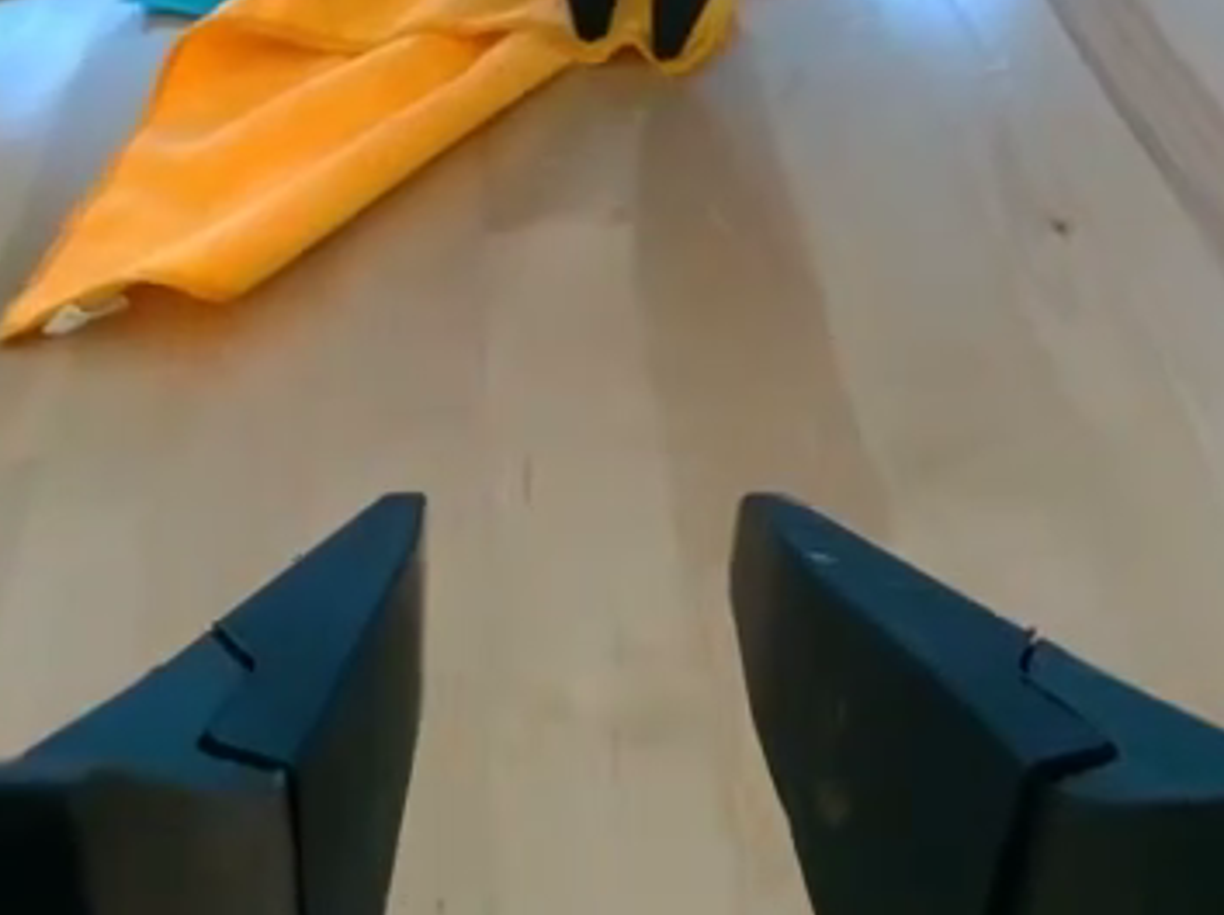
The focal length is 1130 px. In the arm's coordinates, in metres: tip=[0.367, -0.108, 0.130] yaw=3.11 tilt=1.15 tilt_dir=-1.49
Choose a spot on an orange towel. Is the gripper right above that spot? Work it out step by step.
Orange towel: pixel (386, 43)
Going straight down, the gripper lands: below the image
Error right in the image ≈ -0.072 m
Error up in the image ≈ 0.317 m
Image right, in the arm's axes = (cos(yaw), sin(yaw)) = (cos(3.11), sin(3.11)) = (-1.000, 0.032)
Image up, in the arm's axes = (-sin(yaw), cos(yaw)) = (-0.032, -1.000)
Move = error right · image right + error up · image up = -0.072 · (-1.000, 0.032) + 0.317 · (-0.032, -1.000) = (0.062, -0.319) m
New position = tip + move = (0.367, -0.108) + (0.062, -0.319) = (0.429, -0.427) m
Length of the move = √(0.062² + (-0.319)²) = 0.325 m
Lined up (within 0.02 m)? 0.325 ≥ 0.02, so no
